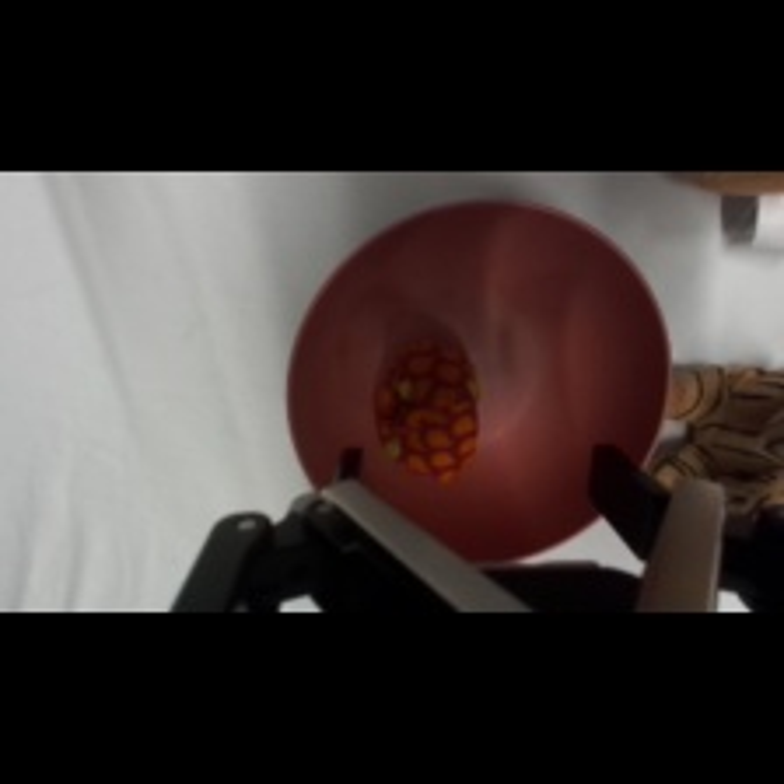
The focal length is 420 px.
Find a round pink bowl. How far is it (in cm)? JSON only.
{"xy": [568, 344], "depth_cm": 23.1}
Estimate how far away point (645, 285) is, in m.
0.179
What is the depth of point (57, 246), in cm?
22.6
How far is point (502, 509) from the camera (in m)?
0.239
